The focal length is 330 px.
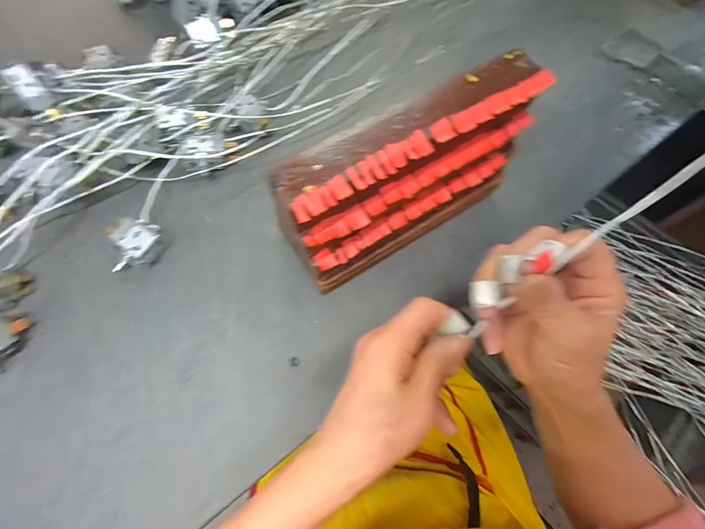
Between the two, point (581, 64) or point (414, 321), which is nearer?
point (414, 321)

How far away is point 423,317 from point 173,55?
0.475 metres

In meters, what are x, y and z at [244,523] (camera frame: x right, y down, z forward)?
(-0.065, 0.157, 0.198)

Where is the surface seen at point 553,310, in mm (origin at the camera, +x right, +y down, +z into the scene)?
(112, 25, 182)

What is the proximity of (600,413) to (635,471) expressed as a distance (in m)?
0.066

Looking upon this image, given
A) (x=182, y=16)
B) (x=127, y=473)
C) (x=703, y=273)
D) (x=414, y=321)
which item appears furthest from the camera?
(x=703, y=273)

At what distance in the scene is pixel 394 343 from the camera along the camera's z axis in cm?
19.0

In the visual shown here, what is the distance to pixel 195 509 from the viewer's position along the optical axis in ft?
0.924

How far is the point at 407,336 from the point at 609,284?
0.389ft

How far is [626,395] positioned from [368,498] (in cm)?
48.2

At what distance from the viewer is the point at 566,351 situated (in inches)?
7.45

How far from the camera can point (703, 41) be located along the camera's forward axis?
525 millimetres

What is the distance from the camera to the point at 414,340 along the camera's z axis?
0.638 feet

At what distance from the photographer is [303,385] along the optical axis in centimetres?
31.8

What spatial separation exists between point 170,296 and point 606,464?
0.408m

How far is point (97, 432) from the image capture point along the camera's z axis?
0.961 ft

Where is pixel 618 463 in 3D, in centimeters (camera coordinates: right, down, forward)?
(19.8, 14.8, 24.3)

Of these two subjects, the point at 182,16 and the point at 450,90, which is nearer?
the point at 450,90

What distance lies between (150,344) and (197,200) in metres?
0.165

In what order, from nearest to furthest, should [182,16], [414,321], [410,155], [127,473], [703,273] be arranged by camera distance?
[414,321] < [410,155] < [127,473] < [182,16] < [703,273]

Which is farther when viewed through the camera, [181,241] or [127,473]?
[181,241]

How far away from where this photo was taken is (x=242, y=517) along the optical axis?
0.657 ft

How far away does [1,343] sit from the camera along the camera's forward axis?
1.001 feet
